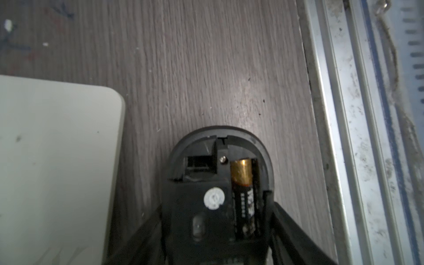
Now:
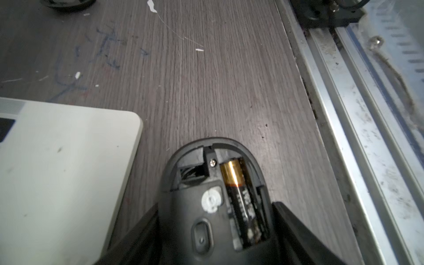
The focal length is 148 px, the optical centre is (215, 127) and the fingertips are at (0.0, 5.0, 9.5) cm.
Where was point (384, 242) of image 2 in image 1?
[348, 199]
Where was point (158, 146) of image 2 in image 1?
[147, 127]
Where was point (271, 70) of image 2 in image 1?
[272, 33]
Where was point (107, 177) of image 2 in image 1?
[91, 168]
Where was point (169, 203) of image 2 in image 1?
[171, 194]
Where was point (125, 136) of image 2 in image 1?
[105, 119]
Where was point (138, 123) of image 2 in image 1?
[119, 102]
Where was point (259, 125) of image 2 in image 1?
[256, 101]
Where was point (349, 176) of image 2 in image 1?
[332, 149]
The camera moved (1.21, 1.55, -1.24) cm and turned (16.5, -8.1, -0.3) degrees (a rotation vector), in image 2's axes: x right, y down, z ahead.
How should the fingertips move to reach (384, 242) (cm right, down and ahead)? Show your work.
In image 1: (348, 199)
Lens distortion: small
Corrected for the turn = (348, 199) rotated by (-16.5, 8.1, 0.3) degrees = (434, 286)
Disparity in x = 434 - 384 = 50 px
Pixels from centre = 434 - 215 = 219 px
Depth = (focal length · move right - pixels from centre · move ahead) / disparity = (148 · 1.21 - 219 · (-1.24)) / 50 = (179.08 - (-271.56)) / 50 = 450.64 / 50 = 9.0 cm
Right of the camera ≈ 10.3 cm
Down from the camera ≈ 6.6 cm
Offset = (right, down, depth) - fingertips = (10.3, 6.6, 9.0) - (0.0, 5.0, 9.5) = (10.3, 1.6, -0.5) cm
Between the fingers? no
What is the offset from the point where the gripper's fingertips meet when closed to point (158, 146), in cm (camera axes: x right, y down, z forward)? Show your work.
In image 1: (147, 127)
Lens distortion: small
Corrected for the turn = (147, 127) rotated by (-16.5, 8.1, 0.3) degrees = (169, 169)
Disparity in y = 169 - 146 = 23 px
Pixels from centre = 169 - 127 = 42 px
Depth = (focal length · move down - pixels from centre · move ahead) / disparity = (148 · 1.55 - 42 · (-1.24)) / 23 = (229.4 - (-52.08)) / 23 = 281.48 / 23 = 12.2 cm
Right of the camera = (x - centre x) · depth / focal length = (158 - 215) · 12.2 / 148 = -4.7 cm
Down from the camera = (y - centre y) · depth / focal length = (146 - 127) · 12.2 / 148 = 1.6 cm
Offset = (right, down, depth) - fingertips = (-4.7, 1.6, 12.2) - (0.0, 5.0, 9.5) = (-4.7, -3.4, 2.7) cm
Between the fingers? no
